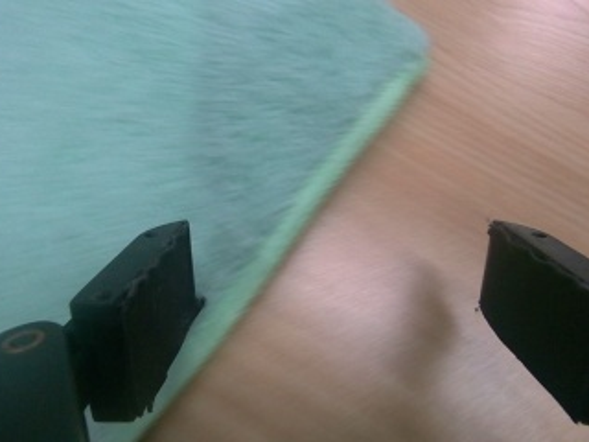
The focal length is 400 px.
[INFO] distance from camera to the spot at 151,124: 5 in
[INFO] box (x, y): Not in the image
[INFO] the spot at 521,297 depth: 3 in
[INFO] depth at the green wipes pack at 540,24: Not found
[INFO] lens-to-worktop at 538,118 distance: 6 in
